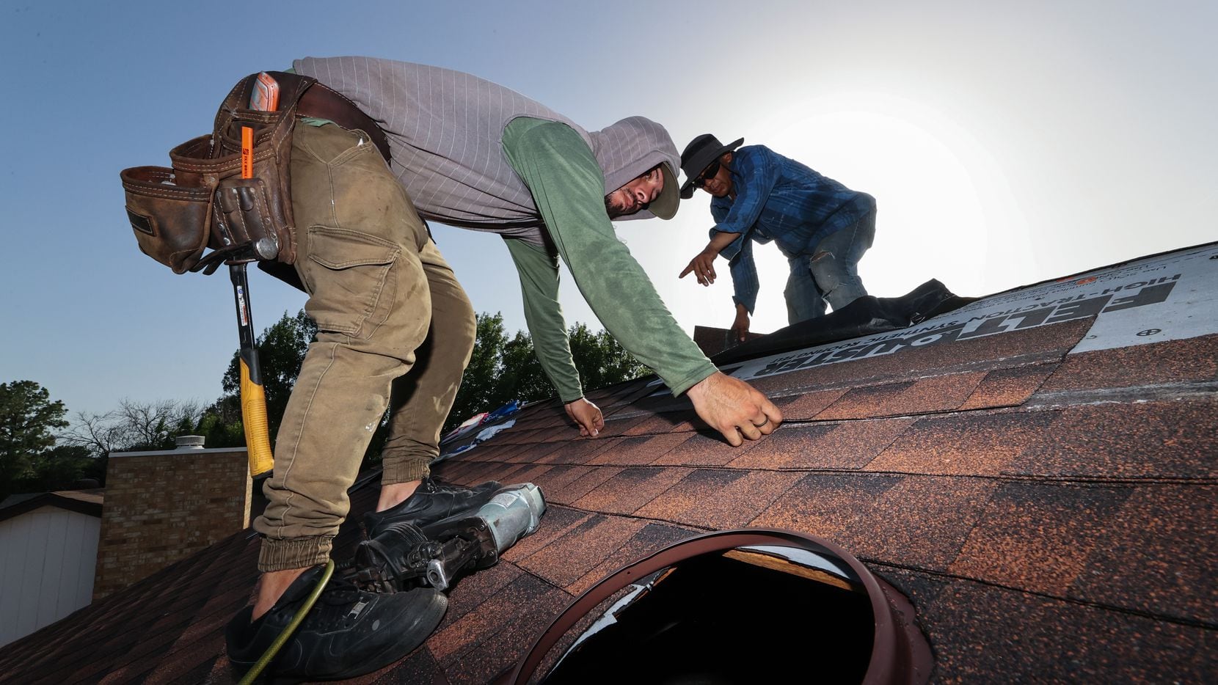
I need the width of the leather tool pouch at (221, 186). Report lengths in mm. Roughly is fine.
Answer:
about 270 mm
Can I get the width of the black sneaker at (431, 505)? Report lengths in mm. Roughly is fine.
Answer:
about 92 mm
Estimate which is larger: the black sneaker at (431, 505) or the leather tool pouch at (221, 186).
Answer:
the leather tool pouch
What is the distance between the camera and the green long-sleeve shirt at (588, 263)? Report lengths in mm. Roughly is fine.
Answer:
about 1017 mm
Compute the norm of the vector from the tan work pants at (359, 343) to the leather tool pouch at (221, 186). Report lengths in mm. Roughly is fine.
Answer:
about 361 mm
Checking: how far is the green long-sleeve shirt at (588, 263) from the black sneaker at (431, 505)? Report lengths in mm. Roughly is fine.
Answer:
about 610 mm
